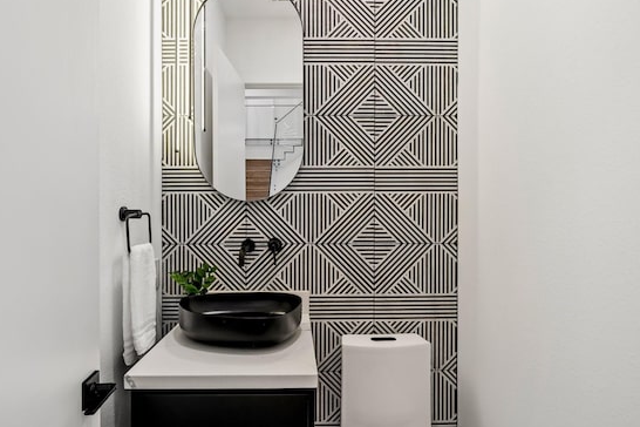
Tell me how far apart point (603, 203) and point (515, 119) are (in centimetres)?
57

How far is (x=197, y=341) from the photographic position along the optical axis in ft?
5.69

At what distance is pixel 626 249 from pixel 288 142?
1.35m

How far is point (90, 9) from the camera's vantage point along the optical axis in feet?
3.39

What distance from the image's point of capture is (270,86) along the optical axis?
213cm

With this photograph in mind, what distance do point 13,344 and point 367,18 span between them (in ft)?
6.09

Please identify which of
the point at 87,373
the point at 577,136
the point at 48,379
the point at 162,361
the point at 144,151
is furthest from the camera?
the point at 144,151

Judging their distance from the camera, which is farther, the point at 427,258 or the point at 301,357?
the point at 427,258

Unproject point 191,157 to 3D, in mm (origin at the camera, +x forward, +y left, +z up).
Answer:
(2139, 539, 233)

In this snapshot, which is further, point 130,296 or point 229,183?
point 229,183

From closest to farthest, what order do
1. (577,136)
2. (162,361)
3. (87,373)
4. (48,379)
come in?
(48,379) < (87,373) < (577,136) < (162,361)

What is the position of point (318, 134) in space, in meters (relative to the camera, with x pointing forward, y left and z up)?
(2.16, 0.01, 0.33)

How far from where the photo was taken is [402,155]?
7.12 feet

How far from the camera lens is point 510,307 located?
5.60 ft

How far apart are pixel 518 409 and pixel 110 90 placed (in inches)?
63.4

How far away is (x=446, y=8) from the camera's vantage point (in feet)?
7.11

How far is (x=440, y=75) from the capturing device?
2171 millimetres

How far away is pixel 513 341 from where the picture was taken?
168 cm

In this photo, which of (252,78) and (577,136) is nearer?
(577,136)

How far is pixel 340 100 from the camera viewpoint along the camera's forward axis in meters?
2.16

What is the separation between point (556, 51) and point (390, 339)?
1.19m

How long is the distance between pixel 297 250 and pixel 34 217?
1.43 meters

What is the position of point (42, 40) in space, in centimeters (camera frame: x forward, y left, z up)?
(80, 44, 27)
